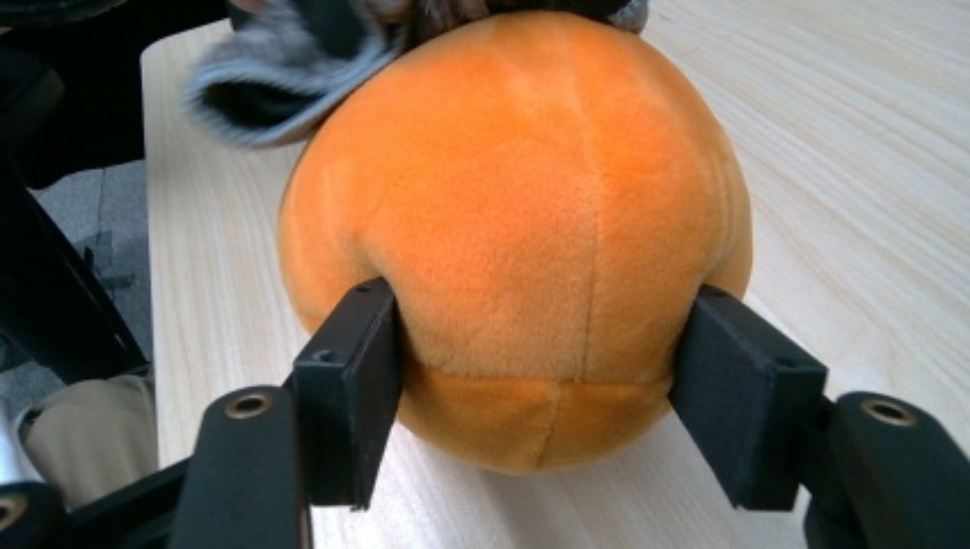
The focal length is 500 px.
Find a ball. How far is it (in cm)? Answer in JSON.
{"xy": [527, 195], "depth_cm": 7.7}
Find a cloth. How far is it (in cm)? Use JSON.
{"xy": [284, 78], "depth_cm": 11.7}
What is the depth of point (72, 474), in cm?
25.7
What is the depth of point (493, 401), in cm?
8.4
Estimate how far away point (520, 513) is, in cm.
15.7
